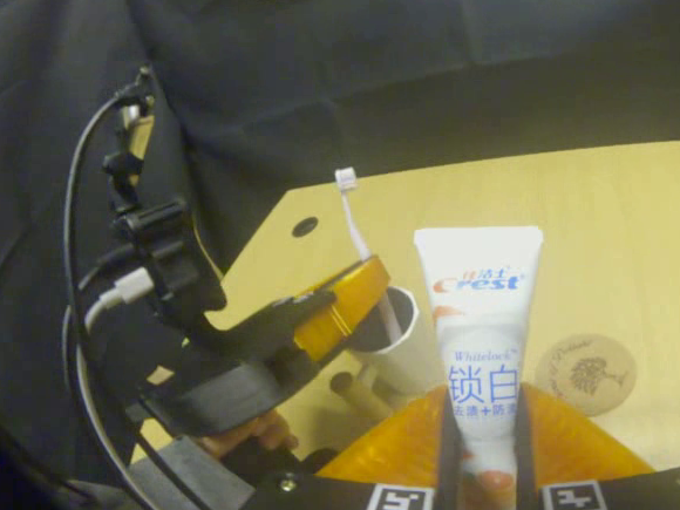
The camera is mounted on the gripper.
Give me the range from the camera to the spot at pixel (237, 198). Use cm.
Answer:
111
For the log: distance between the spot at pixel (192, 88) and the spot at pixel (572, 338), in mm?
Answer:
1026
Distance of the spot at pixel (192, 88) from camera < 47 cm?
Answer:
no
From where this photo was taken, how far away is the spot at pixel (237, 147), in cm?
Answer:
94
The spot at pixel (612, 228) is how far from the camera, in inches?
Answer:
14
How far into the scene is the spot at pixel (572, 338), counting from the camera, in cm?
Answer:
28
